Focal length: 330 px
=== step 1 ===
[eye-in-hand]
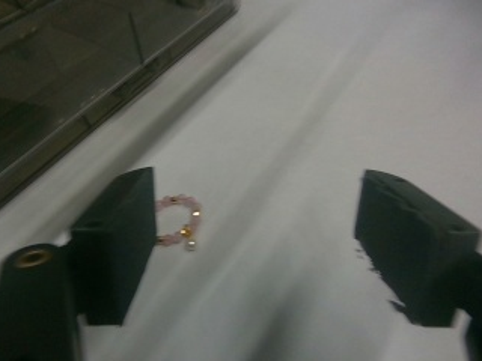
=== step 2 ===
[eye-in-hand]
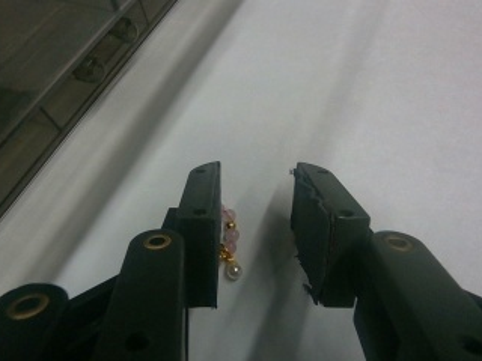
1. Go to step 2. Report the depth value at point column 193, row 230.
Roughly 71 millimetres
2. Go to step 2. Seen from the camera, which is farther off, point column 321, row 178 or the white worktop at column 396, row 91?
The white worktop at column 396, row 91
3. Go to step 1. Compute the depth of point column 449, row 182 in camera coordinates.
Roughly 164 millimetres
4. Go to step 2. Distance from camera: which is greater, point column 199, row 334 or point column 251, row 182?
Point column 251, row 182
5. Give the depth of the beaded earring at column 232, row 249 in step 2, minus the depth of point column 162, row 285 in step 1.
-26 millimetres
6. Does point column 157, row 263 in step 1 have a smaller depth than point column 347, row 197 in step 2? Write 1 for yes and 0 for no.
0
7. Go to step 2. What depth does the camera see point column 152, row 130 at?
Roughly 137 millimetres
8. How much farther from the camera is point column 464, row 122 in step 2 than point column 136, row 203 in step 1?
44 millimetres
